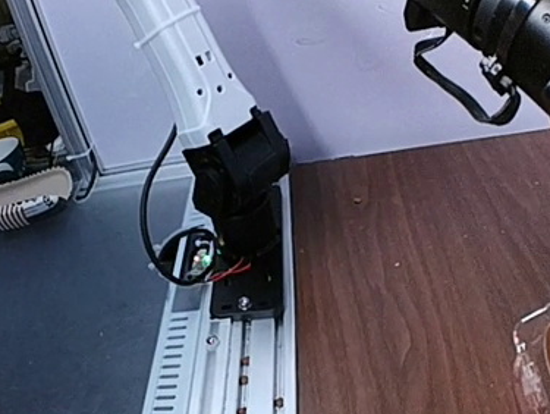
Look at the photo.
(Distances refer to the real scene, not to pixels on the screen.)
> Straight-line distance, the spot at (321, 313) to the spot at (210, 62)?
24.2 cm.
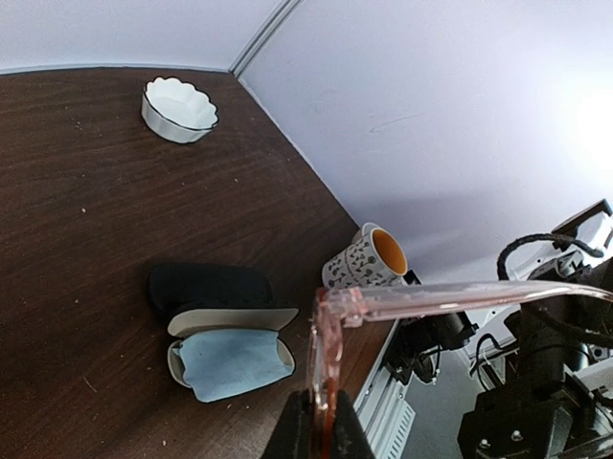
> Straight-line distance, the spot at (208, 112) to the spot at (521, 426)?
58.6 cm.
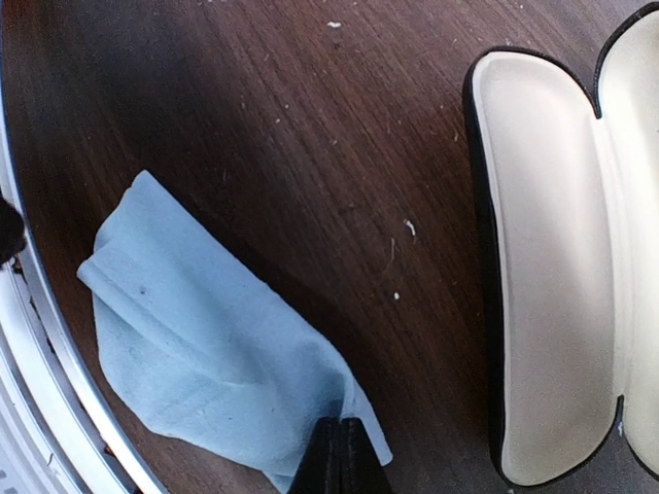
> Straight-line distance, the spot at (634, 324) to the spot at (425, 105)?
11.4 cm.
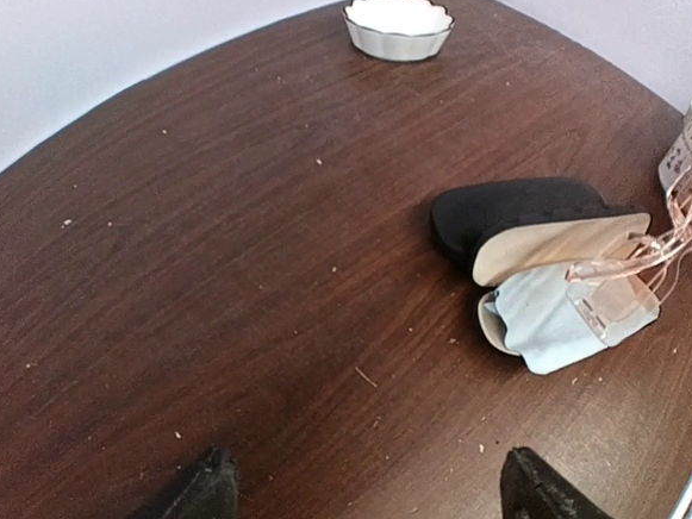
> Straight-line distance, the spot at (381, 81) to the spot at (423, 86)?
4.8 cm.
